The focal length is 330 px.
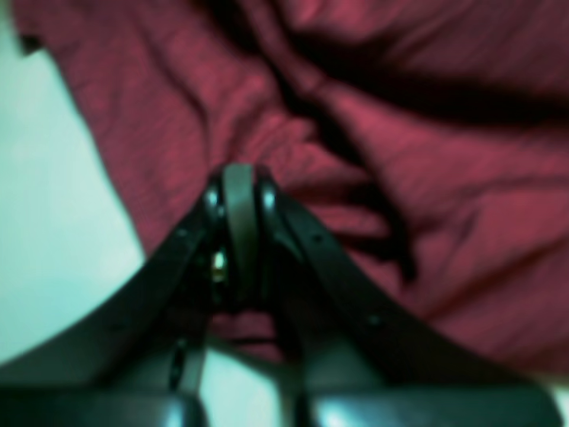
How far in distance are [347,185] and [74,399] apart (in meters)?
0.114

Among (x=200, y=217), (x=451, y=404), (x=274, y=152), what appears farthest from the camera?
(x=274, y=152)

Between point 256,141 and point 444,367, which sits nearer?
point 444,367

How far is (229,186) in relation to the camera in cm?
9.8

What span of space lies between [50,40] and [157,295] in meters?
0.200

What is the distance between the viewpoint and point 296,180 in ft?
0.437

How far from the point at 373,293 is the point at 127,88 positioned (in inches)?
6.45

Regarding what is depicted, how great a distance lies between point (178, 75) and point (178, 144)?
4.0 cm

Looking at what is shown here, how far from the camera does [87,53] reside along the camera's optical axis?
174 mm

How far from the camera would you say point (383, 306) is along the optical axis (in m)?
0.063

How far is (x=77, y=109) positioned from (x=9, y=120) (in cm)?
4.6

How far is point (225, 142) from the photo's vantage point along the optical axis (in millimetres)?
142

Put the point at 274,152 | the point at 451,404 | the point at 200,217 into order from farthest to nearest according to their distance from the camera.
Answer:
the point at 274,152 > the point at 200,217 > the point at 451,404

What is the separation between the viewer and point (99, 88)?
164 millimetres

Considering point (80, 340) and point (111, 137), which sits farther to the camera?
point (111, 137)

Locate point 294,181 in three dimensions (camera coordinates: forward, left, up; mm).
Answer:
(133, -4, 13)

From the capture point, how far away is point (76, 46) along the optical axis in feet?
0.575

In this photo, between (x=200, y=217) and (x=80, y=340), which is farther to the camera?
(x=200, y=217)

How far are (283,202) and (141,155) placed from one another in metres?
0.089

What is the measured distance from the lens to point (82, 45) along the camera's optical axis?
0.176 metres

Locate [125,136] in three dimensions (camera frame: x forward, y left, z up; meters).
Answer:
(0.153, 0.078, 0.038)

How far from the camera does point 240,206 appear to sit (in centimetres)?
9.5

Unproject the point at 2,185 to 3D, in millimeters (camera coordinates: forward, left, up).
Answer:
(152, 145, 14)
